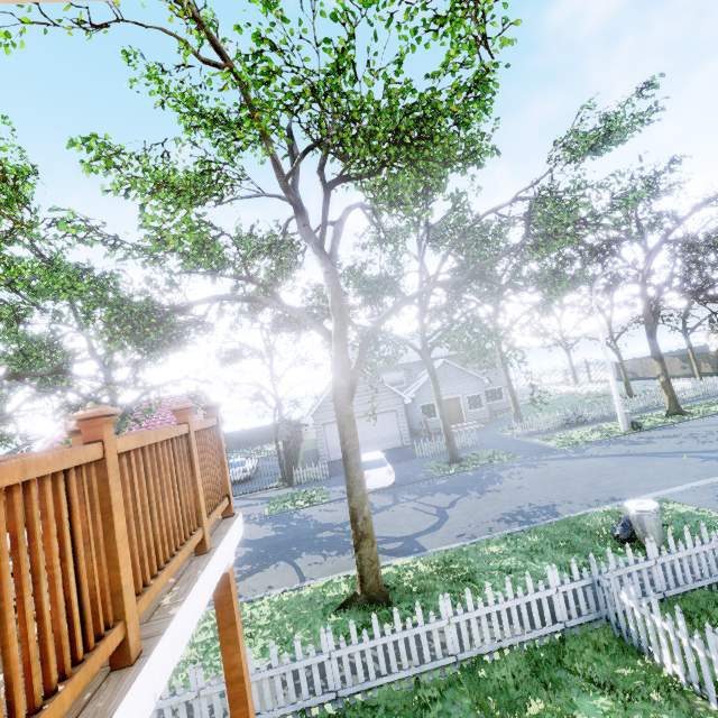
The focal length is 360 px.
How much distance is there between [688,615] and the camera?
6.04 meters

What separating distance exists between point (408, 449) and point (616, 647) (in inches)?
681

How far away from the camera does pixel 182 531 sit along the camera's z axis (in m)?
2.30

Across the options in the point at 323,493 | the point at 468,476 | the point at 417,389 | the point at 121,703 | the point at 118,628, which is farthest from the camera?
the point at 417,389

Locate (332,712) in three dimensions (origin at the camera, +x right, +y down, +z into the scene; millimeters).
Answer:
(-409, 5488, 5566)

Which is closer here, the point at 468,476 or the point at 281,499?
the point at 468,476

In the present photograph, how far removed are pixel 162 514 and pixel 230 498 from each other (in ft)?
4.60

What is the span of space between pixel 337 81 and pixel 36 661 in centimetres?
786

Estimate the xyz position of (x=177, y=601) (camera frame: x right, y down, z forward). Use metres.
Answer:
(-1.00, 1.34, 1.98)

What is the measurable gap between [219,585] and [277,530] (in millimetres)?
12334

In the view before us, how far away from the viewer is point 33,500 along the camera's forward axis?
1190 mm

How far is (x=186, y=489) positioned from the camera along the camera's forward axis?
2490 millimetres

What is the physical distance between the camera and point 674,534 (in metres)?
8.68

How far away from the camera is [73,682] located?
47.3 inches

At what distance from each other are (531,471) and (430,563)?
857cm

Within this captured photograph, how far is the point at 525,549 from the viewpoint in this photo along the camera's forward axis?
9.34m

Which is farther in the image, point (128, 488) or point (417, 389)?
point (417, 389)

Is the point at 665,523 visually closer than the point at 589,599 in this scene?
No

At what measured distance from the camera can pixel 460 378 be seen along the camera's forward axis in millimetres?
29781

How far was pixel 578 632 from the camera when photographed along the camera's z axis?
6.23m

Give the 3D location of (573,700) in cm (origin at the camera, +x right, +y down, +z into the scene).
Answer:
(299, 476, 500)

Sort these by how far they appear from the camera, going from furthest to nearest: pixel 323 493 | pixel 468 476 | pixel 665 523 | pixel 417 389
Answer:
pixel 417 389 > pixel 323 493 > pixel 468 476 > pixel 665 523

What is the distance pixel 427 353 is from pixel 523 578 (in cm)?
1261
